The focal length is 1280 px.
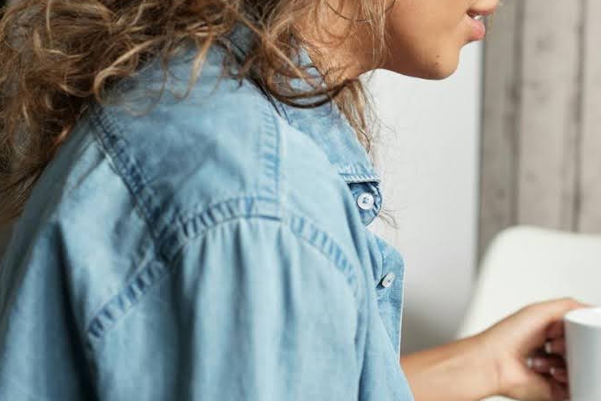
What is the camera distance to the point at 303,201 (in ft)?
2.17

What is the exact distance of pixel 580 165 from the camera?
2.40 meters

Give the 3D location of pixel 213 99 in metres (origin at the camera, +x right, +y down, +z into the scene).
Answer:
(-0.05, -0.06, 0.72)

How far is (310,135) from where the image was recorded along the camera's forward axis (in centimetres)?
78

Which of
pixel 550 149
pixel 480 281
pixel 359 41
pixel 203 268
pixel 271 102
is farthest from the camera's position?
pixel 550 149

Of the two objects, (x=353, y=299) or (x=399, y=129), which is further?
(x=399, y=129)

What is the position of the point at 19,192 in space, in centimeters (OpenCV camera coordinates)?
(-21, 0, 100)

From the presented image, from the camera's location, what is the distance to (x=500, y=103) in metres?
2.51

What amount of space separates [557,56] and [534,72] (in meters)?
0.06

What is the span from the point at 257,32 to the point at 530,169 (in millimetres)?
1766

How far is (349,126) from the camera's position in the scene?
0.86 metres

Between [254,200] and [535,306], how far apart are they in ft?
2.34

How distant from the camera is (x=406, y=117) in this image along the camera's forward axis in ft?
7.40

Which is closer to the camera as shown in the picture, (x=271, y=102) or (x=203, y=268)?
(x=203, y=268)

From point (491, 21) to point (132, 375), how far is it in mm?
1967

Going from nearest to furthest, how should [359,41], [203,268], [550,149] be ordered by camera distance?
1. [203,268]
2. [359,41]
3. [550,149]

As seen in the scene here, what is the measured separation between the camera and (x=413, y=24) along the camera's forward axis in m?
0.90

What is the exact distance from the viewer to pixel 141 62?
80 cm

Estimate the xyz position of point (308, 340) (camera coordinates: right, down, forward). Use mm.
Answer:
(4, 70, 637)

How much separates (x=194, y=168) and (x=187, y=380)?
0.11 meters

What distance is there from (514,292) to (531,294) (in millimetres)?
27

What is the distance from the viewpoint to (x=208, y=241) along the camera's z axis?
633 millimetres

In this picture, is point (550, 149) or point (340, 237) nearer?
point (340, 237)
